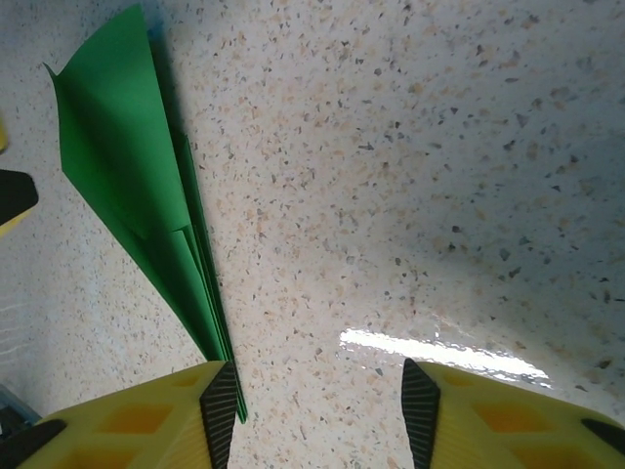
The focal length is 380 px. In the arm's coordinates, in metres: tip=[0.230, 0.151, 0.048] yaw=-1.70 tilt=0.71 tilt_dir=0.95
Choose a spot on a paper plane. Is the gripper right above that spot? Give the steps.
Paper plane: at (127, 186)
Going straight down, the gripper lands at: (396, 328)
Error right in the image: about -0.152 m
Error up in the image: about 0.048 m
Image right, in the arm's axes = (cos(yaw), sin(yaw)) = (cos(-1.70), sin(-1.70)) = (-0.129, -0.992)
Image up, in the arm's axes = (-sin(yaw), cos(yaw)) = (0.992, -0.129)
Move = error right * image right + error up * image up = -0.152 * (-0.129, -0.992) + 0.048 * (0.992, -0.129) = (0.067, 0.145) m
New position = tip + move = (0.230, 0.151) + (0.067, 0.145) = (0.297, 0.296) m
Distance to move = sqrt(0.067^2 + 0.145^2) = 0.160 m
Lined up (within 0.02 m)? 0.160 >= 0.02, so no
